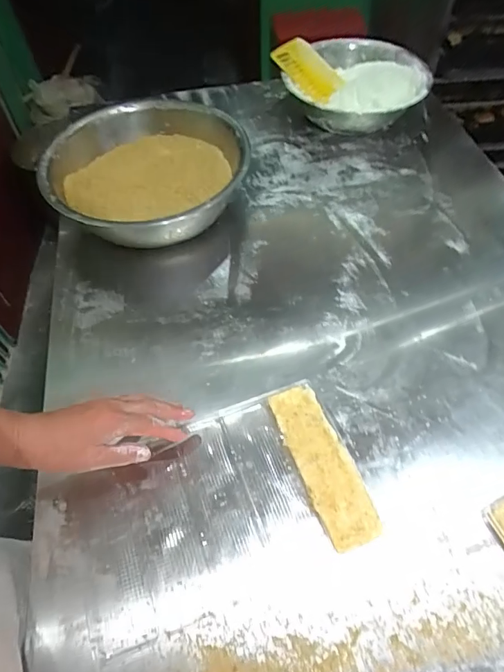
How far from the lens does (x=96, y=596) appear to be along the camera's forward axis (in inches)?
16.90

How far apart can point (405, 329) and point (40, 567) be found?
20.58 inches

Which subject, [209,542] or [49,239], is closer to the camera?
[209,542]

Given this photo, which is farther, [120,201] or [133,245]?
[120,201]

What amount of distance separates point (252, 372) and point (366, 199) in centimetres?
39.7

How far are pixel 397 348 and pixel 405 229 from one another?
252mm

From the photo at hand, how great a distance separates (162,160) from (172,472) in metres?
0.558

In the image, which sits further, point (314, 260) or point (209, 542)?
point (314, 260)

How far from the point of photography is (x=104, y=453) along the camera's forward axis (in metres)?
0.417

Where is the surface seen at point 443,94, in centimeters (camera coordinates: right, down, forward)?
(60.6, -76.4, 136.2)

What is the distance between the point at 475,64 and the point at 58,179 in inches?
48.98

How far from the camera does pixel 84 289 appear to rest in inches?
26.19

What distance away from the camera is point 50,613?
16.52 inches

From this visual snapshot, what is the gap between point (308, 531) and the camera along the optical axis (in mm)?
460

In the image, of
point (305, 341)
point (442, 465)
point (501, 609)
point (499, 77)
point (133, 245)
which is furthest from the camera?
point (499, 77)

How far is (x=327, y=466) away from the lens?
0.485 metres

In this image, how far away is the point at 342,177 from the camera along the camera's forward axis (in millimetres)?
795

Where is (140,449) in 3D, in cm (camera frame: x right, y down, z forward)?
(-11.4, 11.6, 44.1)

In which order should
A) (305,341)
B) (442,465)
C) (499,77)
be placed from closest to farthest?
(442,465)
(305,341)
(499,77)

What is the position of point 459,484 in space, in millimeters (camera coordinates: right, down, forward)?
(232, 166, 481)

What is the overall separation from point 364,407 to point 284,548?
19.1 cm

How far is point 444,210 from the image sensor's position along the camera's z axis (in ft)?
2.423

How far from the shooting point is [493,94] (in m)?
1.416
